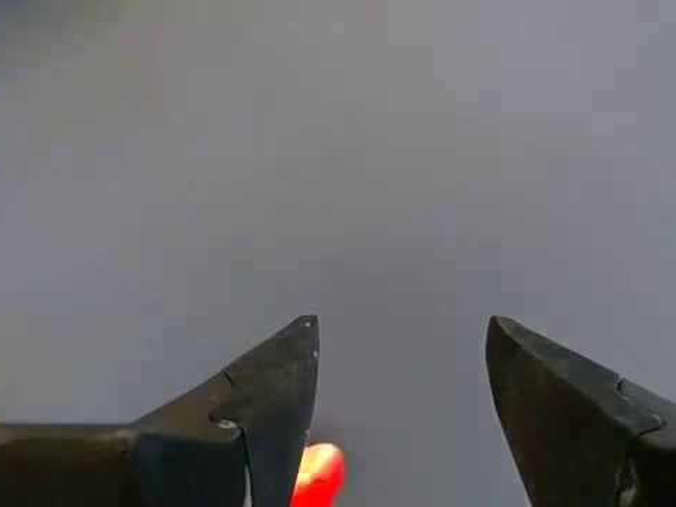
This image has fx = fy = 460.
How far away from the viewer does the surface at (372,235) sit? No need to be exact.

approximately 15 cm

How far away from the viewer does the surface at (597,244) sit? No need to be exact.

approximately 15 cm

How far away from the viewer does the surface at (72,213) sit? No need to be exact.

approximately 15 cm

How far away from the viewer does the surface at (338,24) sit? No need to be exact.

approximately 14 cm

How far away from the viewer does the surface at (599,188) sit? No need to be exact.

approximately 15 cm

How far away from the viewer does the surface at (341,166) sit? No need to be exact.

approximately 15 cm

